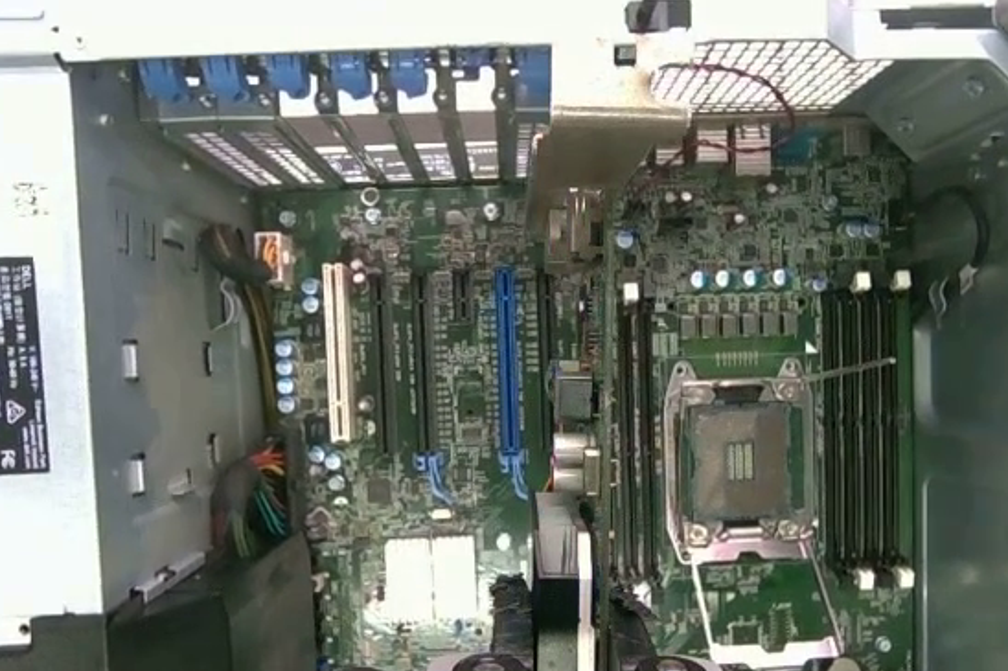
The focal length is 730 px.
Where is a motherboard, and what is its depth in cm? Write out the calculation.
Pixel: (694, 370)
Endpoints: (282, 424), (905, 411)
Size in pixels = sqrt((905 - 282)^2 + (424 - 411)^2) = 623 px
True size ≈ 31.3 cm
Depth = focal length * true size / size in pixels = 730 * 31.3 / 623 = 36.7 cm
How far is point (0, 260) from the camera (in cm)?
21.1
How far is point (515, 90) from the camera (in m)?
0.249
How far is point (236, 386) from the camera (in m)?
0.328
